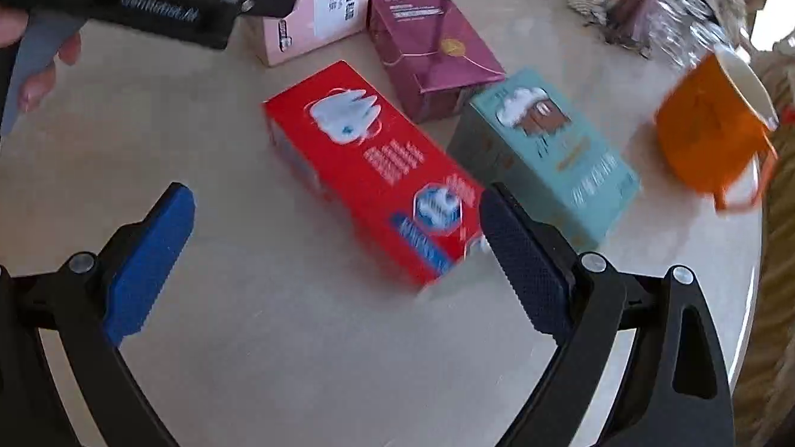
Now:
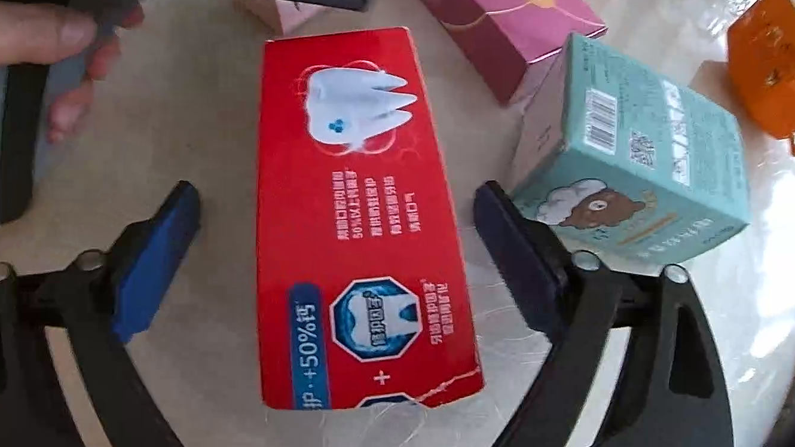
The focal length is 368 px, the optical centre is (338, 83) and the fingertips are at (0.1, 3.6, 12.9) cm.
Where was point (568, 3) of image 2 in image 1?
[477, 54]
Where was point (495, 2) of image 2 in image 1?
[415, 48]
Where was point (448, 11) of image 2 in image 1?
[385, 53]
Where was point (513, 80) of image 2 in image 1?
[416, 105]
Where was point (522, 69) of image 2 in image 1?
[419, 98]
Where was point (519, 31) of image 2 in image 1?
[424, 73]
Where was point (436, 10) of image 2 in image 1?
[380, 51]
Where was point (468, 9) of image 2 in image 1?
[394, 52]
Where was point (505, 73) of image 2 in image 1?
[412, 99]
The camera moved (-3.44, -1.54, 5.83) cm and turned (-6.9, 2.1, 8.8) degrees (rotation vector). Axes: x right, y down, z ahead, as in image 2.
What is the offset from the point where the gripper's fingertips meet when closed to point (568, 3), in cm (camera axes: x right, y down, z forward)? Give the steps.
Match in image 1: (477, 54)
Lens distortion: too large to triangulate
Depth by eye ≈ 13.7 cm
Right of the camera ≈ 10.2 cm
Down from the camera ≈ -3.6 cm
Offset = (right, down, depth) - fingertips = (10.2, -3.6, 13.7) - (0.1, 3.6, 12.9) = (10.1, -7.2, 0.8) cm
Is that point where the fingertips would close? no
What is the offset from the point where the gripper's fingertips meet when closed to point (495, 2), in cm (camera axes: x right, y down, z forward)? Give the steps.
Match in image 1: (415, 48)
Lens distortion: too large to triangulate
Depth by eye ≈ 13.7 cm
Right of the camera ≈ 6.4 cm
Down from the camera ≈ -3.3 cm
Offset = (right, down, depth) - fingertips = (6.4, -3.3, 13.7) - (0.1, 3.6, 12.9) = (6.3, -6.9, 0.8) cm
Is that point where the fingertips would close? no
